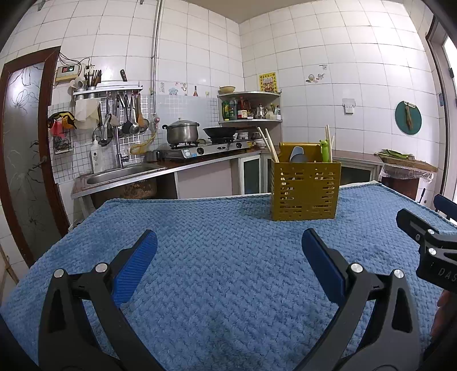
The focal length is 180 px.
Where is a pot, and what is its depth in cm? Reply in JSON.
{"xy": [183, 130], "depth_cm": 121.6}
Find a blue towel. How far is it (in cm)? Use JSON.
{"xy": [229, 292], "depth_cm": 19.6}
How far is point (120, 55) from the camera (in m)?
1.01
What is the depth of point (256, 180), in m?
1.66
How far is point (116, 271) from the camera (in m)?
0.06
